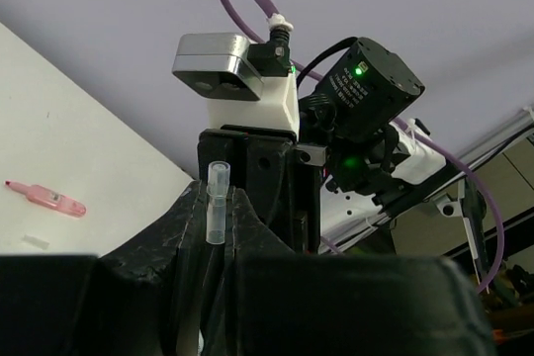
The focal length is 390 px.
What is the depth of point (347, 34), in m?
0.68
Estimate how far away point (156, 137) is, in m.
0.86
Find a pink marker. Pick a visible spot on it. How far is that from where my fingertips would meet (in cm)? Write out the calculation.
Where the fingertips would meet: at (216, 194), depth: about 14.9 cm
Pink marker: at (38, 194), depth: about 55.7 cm
Ahead = object depth - fingertip depth = 55.7 - 14.9 = 40.8 cm
Right of the fingertips: about -27.4 cm
Down from the fingertips: about 4.6 cm
Straight-line distance = sqrt(ahead^2 + right^2 + down^2) = sqrt(40.8^2 + (-27.4)^2 + 4.6^2) = 49.4 cm
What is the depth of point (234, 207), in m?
0.12
